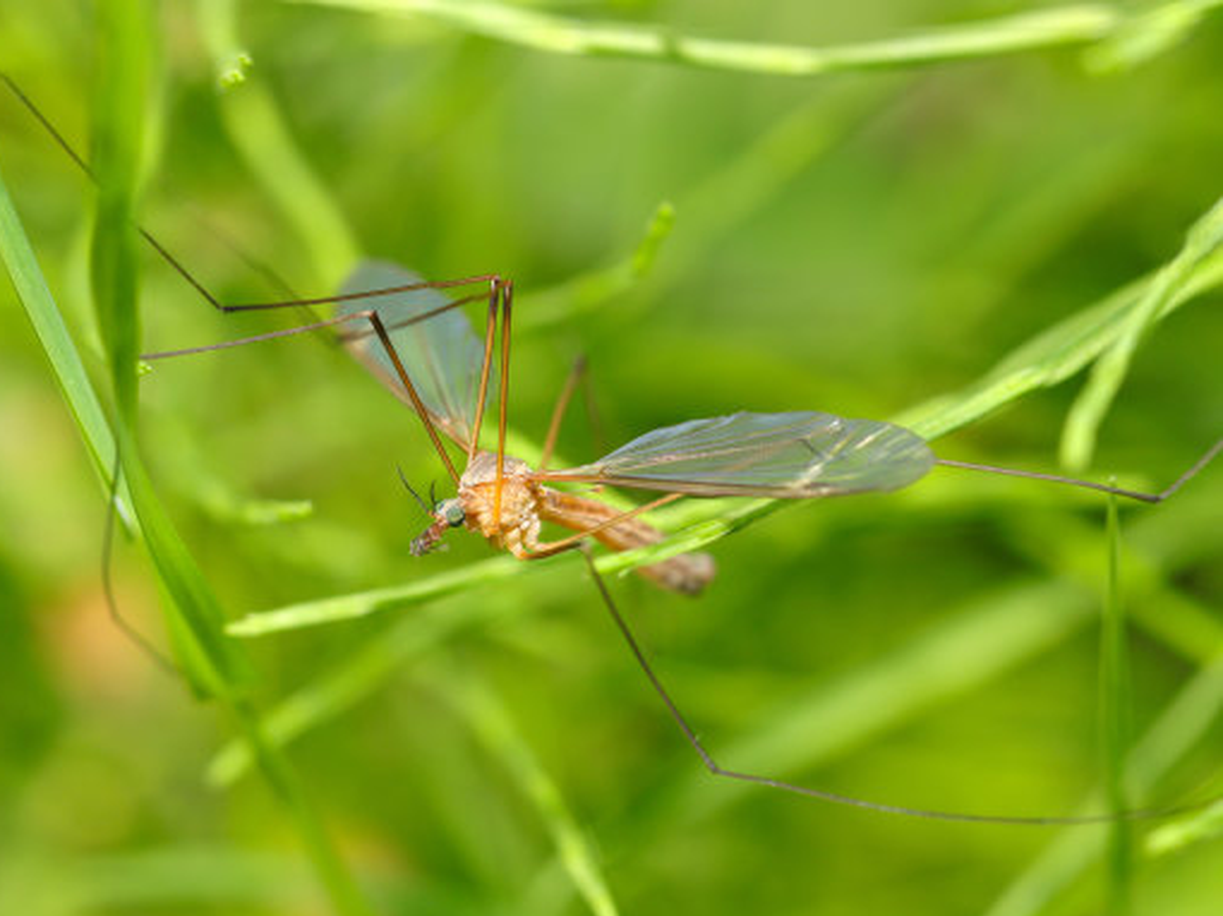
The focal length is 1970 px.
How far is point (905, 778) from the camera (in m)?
0.115
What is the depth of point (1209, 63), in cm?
12.0
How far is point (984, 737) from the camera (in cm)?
11.7
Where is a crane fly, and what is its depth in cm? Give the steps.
Location: (631, 463)
Opposite edges: (348, 348), (910, 483)
Span in the image = sqrt((910 - 348)**2 + (483 - 348)**2) = 578 px
Actual span ~ 2.8 cm
Depth = focal length * actual span / span in the image = 1970 * 2.8 / 578 = 9.5 cm
